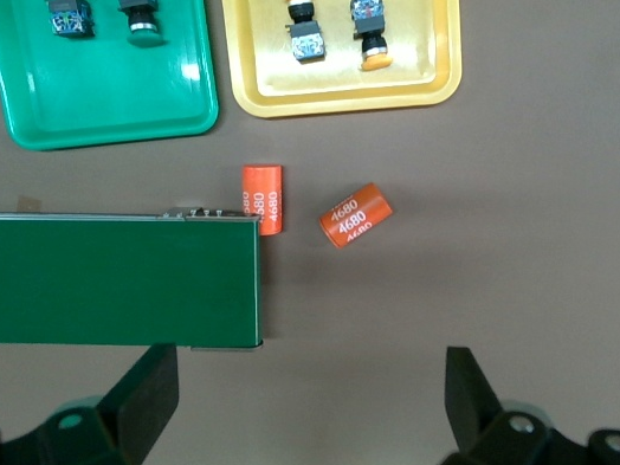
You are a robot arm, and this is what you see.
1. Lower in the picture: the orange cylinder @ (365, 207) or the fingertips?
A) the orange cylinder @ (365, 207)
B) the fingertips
B
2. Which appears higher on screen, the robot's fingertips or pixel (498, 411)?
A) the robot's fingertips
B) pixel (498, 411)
A
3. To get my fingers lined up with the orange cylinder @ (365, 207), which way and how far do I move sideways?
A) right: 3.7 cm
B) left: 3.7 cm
A
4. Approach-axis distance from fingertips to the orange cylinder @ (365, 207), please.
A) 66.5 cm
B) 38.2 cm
B
